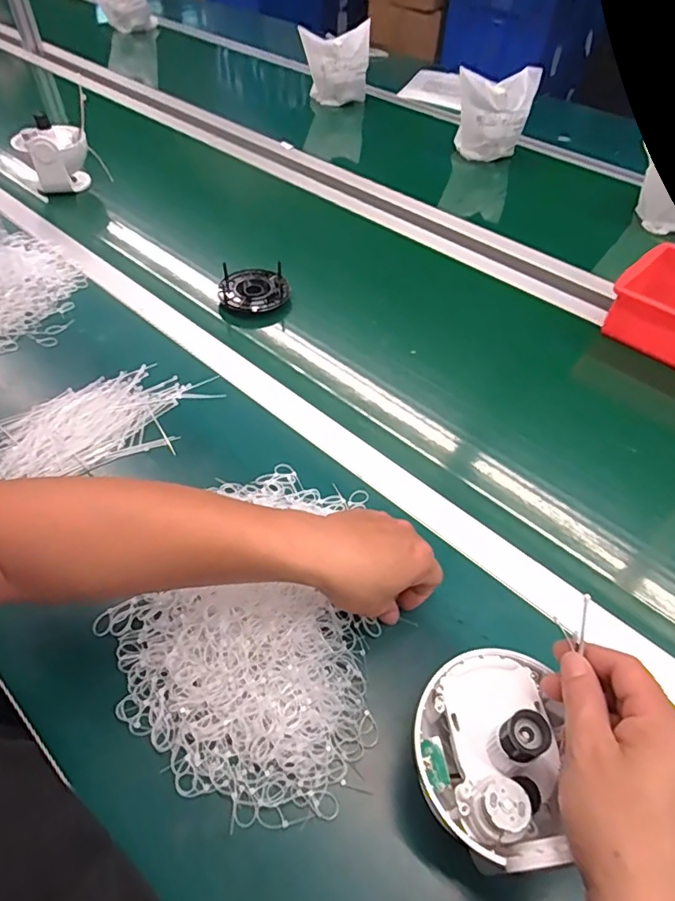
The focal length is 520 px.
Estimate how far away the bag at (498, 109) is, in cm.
109.2
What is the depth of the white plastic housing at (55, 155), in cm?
94.5
